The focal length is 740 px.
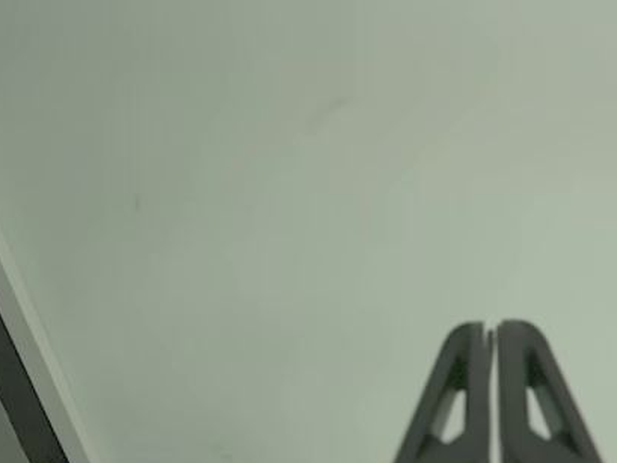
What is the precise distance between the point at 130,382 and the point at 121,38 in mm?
335

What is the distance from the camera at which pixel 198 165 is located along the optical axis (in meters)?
0.63

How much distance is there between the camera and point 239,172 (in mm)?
629

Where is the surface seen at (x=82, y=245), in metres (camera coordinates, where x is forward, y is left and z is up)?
(0.697, 0.191, -0.013)

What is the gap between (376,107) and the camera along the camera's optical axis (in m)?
0.58

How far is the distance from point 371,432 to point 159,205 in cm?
29.5

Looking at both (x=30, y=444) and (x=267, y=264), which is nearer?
(x=267, y=264)

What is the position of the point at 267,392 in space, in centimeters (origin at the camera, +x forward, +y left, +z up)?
(73.3, 3.8, -15.7)

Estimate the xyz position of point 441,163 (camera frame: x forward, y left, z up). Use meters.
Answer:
(0.585, -0.105, 0.055)

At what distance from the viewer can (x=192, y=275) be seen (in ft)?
2.25

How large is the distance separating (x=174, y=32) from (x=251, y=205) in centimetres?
14.5

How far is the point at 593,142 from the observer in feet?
1.80

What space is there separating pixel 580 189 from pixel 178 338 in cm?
39.3

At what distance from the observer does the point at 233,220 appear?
2.136ft

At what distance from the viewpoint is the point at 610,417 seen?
2.169 feet

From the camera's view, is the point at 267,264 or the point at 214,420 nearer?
the point at 267,264

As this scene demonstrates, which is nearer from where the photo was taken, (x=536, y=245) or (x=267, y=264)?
(x=536, y=245)

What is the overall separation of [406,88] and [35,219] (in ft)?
1.12

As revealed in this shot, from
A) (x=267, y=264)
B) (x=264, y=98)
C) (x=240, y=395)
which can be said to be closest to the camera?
(x=264, y=98)

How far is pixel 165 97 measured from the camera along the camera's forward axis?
24.12 inches

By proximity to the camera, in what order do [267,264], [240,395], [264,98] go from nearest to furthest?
[264,98]
[267,264]
[240,395]

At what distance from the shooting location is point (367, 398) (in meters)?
0.71

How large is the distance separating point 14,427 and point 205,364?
22.7 cm
